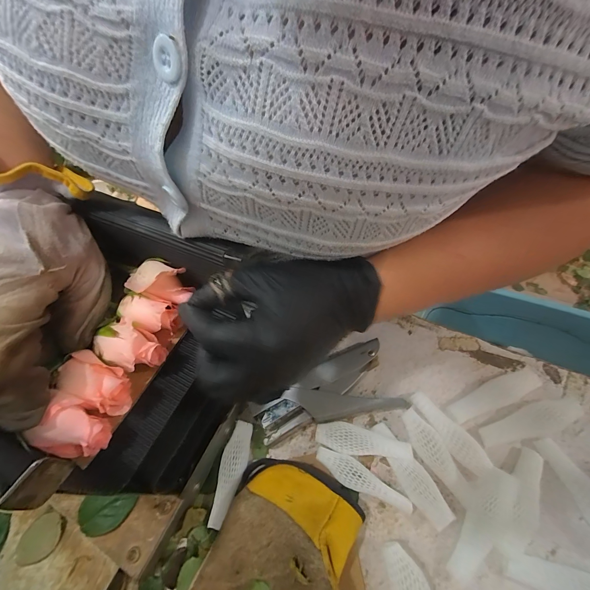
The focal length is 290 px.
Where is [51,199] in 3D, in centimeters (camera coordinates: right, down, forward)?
(-17.2, -6.8, 20.7)

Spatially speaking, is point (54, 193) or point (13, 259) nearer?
point (13, 259)

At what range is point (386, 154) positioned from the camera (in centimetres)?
12.1

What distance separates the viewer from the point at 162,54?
0.115 m

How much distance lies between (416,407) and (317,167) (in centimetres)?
25.5

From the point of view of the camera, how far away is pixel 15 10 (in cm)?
12.2

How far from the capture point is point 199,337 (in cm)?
17.7

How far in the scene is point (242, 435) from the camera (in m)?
0.289

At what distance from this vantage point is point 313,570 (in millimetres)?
215

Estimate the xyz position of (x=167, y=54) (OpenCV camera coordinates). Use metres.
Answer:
(-0.050, -0.094, 0.114)

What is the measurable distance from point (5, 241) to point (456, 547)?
0.387 meters

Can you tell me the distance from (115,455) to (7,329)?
0.100 metres

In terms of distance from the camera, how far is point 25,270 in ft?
0.562

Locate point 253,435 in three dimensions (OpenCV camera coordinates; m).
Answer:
(-0.042, 0.143, 0.299)

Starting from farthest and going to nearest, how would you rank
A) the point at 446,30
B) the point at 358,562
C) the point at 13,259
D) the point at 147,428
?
1. the point at 358,562
2. the point at 147,428
3. the point at 13,259
4. the point at 446,30

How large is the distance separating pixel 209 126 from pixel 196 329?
0.356ft

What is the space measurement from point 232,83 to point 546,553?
1.228ft

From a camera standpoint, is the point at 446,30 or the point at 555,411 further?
the point at 555,411

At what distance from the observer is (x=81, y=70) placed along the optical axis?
127 millimetres

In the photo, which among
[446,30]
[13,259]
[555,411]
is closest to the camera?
[446,30]

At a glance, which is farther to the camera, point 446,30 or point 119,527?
point 119,527

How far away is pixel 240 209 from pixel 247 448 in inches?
9.42

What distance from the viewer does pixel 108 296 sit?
0.214 metres
